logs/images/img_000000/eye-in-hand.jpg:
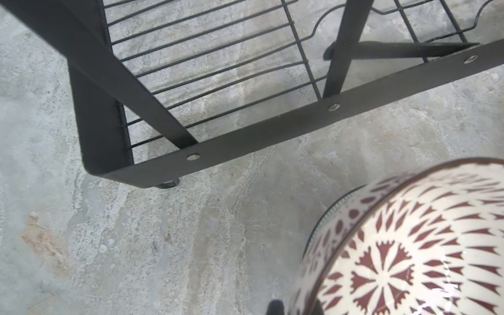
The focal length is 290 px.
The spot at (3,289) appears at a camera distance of 26 cm.
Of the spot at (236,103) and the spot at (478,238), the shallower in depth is the spot at (478,238).
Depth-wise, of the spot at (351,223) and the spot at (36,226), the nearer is the spot at (351,223).
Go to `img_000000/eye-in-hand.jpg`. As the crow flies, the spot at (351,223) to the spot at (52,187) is 27 cm.
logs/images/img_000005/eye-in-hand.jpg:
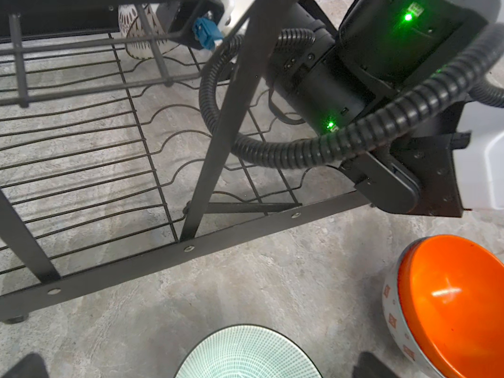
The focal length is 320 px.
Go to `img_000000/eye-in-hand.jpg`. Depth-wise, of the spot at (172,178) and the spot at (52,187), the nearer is the spot at (172,178).
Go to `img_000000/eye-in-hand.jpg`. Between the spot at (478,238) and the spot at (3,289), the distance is 33 cm.
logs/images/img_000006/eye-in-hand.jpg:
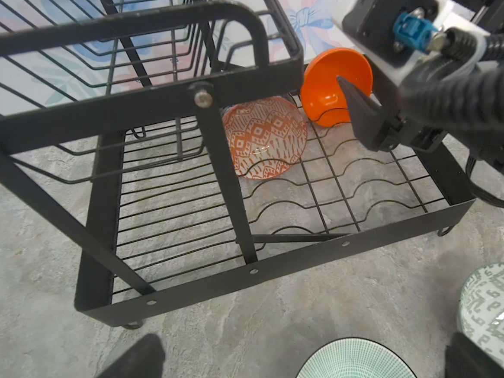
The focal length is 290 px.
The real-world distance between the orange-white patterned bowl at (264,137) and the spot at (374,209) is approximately 18 cm.
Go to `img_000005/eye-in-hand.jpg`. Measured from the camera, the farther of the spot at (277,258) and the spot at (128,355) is the spot at (277,258).
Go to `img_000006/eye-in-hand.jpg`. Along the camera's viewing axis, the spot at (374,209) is 37 cm out.
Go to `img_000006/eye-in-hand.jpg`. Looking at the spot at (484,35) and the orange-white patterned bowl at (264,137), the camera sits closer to the spot at (484,35).
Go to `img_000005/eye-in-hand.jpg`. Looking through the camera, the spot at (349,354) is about 30 cm away.
